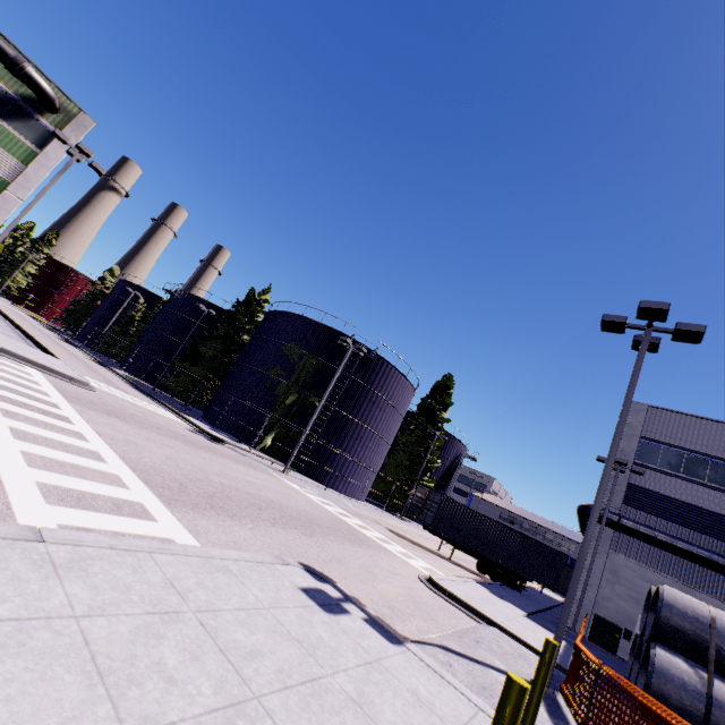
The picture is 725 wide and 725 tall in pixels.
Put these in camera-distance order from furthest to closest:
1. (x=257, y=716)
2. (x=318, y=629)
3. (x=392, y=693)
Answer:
1. (x=318, y=629)
2. (x=392, y=693)
3. (x=257, y=716)

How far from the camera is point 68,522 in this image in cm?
514

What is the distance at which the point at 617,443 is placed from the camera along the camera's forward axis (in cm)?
978

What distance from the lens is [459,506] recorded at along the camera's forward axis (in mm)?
25000

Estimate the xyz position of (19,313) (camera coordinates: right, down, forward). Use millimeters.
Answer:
(-49245, -7081, 52094)

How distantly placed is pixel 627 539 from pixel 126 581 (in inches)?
1078

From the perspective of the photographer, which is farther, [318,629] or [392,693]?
[318,629]

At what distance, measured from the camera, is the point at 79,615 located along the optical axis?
3217 millimetres

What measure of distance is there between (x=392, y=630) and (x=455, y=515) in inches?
789

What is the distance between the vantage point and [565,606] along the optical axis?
343 inches

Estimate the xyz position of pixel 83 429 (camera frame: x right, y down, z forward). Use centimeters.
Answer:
(-781, 188, 1013)

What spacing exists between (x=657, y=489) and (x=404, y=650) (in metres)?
24.4

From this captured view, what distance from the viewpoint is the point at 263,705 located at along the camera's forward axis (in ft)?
10.8

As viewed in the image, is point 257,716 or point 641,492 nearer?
point 257,716

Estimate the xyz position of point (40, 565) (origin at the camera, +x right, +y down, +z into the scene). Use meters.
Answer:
(-3.18, 2.00, 3.57)

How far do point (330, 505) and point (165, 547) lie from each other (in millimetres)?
16947

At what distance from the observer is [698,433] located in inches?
902

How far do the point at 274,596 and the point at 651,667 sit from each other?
12.0 metres

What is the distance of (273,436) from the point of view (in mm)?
29609

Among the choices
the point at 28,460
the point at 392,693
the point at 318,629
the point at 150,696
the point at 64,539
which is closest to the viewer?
the point at 150,696

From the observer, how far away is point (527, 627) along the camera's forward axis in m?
13.9

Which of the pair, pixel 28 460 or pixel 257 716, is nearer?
pixel 257 716

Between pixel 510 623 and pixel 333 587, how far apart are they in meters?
9.39
